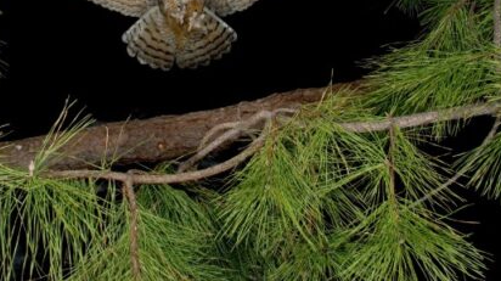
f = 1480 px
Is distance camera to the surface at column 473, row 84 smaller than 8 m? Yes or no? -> yes
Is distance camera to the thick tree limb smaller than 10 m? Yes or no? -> yes
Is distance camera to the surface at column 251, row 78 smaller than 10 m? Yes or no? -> yes
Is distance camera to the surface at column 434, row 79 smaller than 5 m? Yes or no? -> yes
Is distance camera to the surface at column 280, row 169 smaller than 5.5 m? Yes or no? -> yes
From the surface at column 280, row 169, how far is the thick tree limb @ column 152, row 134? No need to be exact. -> around 0.8 m
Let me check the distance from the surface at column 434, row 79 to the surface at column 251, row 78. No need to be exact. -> around 1.8 m
